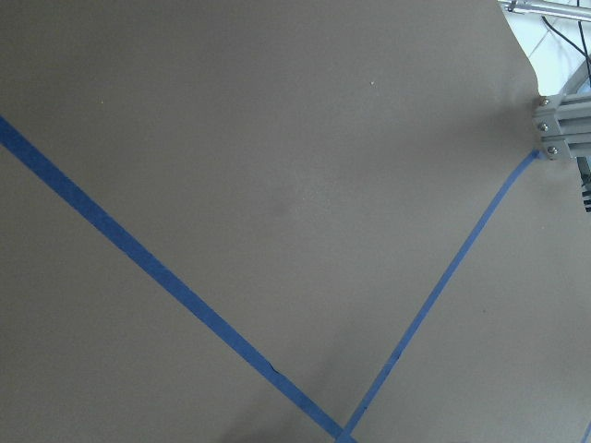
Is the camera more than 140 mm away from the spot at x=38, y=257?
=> Yes.
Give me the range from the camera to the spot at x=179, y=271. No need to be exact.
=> Approximately 277 mm.
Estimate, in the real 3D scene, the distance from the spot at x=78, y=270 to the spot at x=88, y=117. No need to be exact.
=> Approximately 88 mm.
